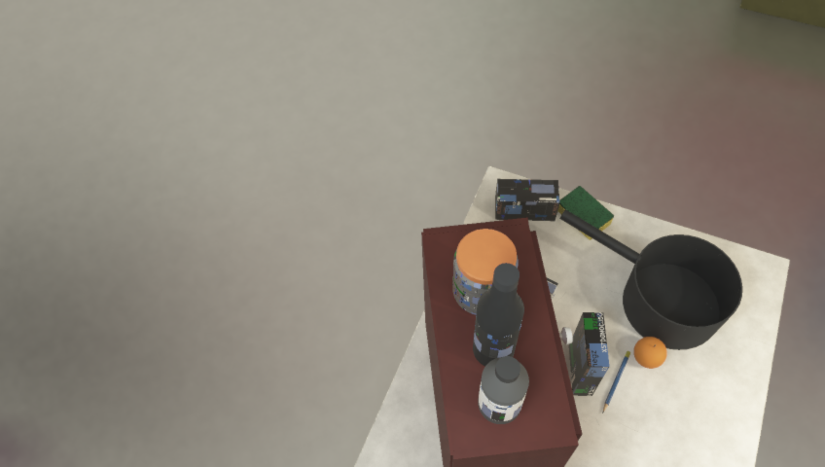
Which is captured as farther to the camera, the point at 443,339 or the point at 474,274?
the point at 443,339

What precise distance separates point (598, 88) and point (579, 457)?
174.6cm

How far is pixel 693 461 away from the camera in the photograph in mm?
1270

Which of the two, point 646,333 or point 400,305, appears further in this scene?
point 400,305

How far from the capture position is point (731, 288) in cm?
136.4

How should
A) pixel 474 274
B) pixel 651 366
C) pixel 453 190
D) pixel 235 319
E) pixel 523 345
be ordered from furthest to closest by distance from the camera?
1. pixel 453 190
2. pixel 235 319
3. pixel 651 366
4. pixel 523 345
5. pixel 474 274

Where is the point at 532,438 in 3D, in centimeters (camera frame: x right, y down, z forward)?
(16.2, 27.6, 94.2)

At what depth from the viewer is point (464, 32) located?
2854 millimetres

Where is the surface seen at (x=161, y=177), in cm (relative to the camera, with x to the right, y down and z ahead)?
(-90.8, -20.2, 252.8)

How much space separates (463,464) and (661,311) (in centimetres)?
64.9

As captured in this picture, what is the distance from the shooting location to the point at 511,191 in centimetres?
149.9

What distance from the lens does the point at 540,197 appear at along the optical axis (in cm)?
148.7

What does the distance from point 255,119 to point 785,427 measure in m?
2.040

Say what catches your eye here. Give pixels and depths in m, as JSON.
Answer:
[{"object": "box", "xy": [589, 354], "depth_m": 1.212}]

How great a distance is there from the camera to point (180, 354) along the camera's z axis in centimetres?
217.4

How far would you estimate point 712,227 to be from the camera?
234.4 centimetres

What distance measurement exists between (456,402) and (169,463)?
134.8 centimetres

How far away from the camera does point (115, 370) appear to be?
215.5 centimetres
